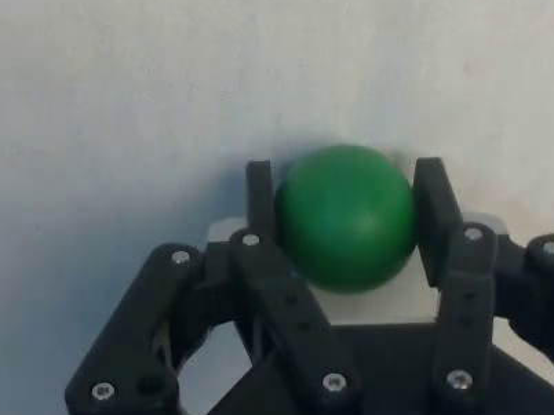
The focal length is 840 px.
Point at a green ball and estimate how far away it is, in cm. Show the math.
Location: (345, 204)
Edges: (345, 145), (345, 291)
Size in pixels = 291 - 145 = 146 px
True size: about 4.5 cm
Depth = focal length * true size / size in pixels = 840 * 4.5 / 146 = 25.9 cm
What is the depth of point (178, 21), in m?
0.245
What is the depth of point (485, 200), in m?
0.279
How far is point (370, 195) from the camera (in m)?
0.247
